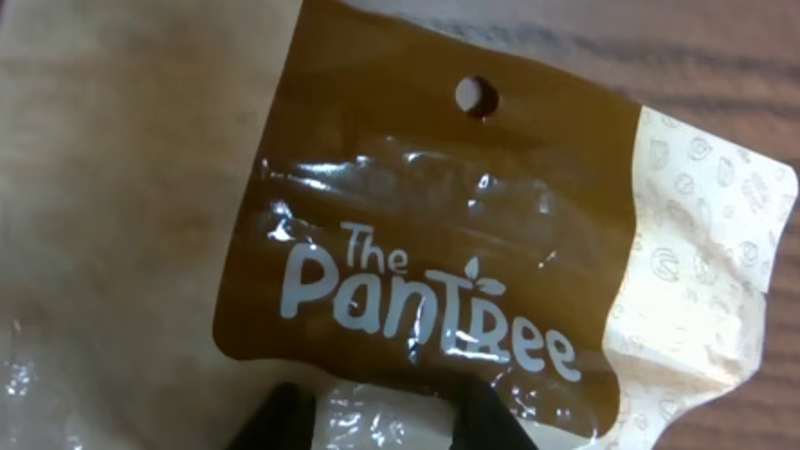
how wide would u say the brown header at (435, 229) is
Something like 6.7 cm.

From where this photo was taken, how far away is the beige snack pouch at (287, 193)?
Looks like 9.1 cm.

The beige snack pouch at (287, 193) from the brown header at (435, 229), distance?
Around 2.5 cm, point to point.

